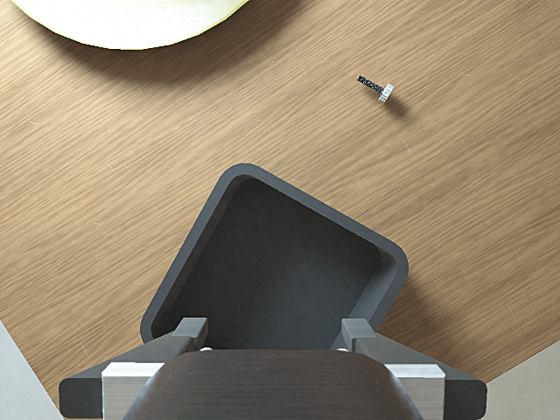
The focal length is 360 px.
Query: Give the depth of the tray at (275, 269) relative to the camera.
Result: Roughly 29.2 cm
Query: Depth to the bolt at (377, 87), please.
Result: Roughly 27.9 cm
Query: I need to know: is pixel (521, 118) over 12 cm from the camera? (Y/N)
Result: Y
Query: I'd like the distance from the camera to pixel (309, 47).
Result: Roughly 29.0 cm
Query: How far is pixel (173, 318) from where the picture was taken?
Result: Roughly 29.3 cm
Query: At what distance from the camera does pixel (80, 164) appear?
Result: Roughly 29.8 cm
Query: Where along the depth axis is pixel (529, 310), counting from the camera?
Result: Roughly 29.0 cm
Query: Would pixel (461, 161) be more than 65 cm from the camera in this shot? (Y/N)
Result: N
